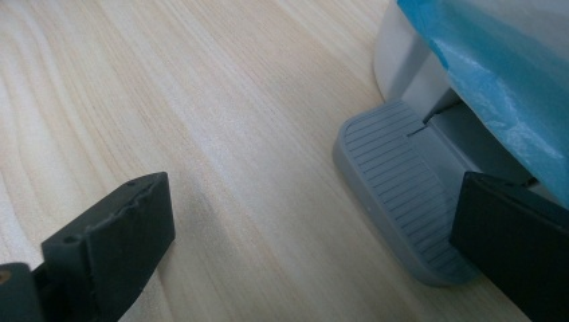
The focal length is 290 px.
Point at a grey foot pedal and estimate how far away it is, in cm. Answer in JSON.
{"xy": [400, 167], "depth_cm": 10.5}
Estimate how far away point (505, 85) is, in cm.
7.7
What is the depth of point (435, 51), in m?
0.086
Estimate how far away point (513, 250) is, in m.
0.066
